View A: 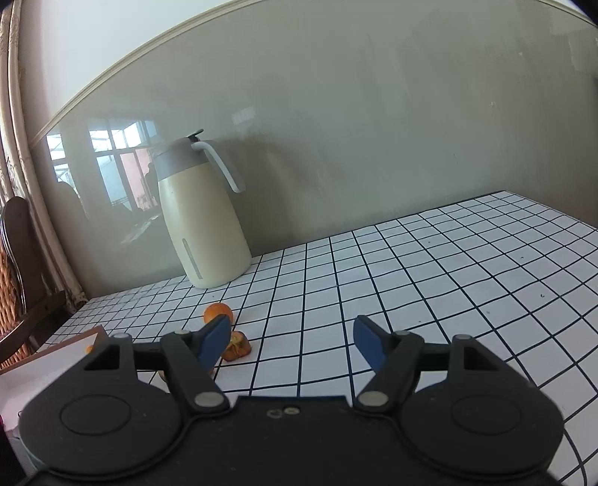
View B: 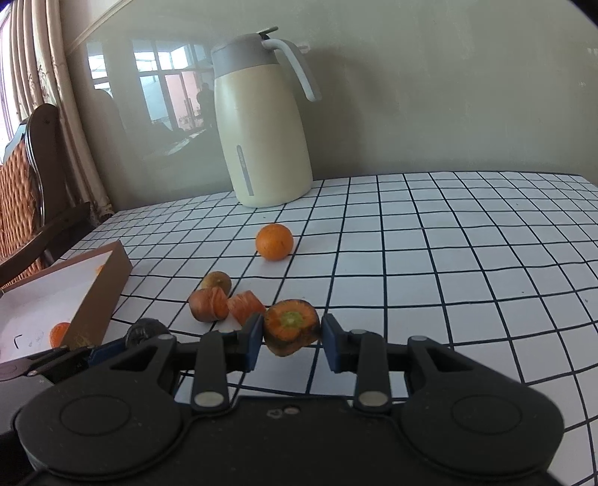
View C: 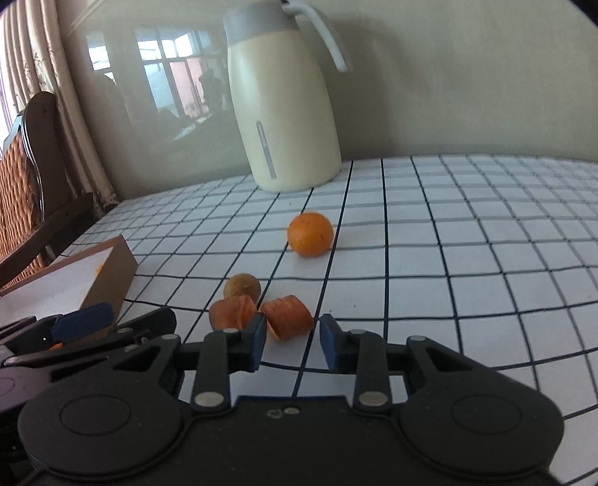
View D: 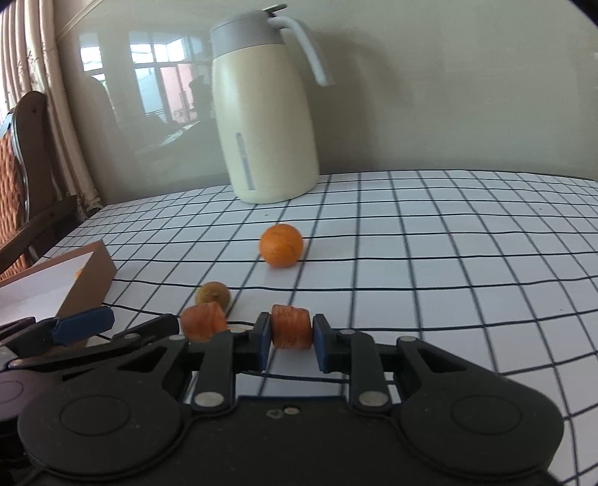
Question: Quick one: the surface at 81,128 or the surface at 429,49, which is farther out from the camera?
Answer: The surface at 81,128.

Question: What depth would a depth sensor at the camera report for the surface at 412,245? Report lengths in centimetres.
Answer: 24.1cm.

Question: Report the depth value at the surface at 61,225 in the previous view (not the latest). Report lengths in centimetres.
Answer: 48.8cm.

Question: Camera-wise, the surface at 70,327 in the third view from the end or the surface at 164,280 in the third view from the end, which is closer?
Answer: The surface at 70,327 in the third view from the end.

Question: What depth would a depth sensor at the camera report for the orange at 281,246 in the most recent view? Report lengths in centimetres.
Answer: 23.3cm.

